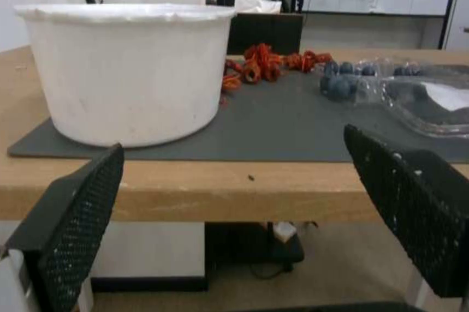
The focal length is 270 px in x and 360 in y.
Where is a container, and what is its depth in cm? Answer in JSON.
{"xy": [131, 72], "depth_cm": 21.6}
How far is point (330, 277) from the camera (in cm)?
114.9
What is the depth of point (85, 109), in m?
0.231
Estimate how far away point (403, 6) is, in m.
2.524
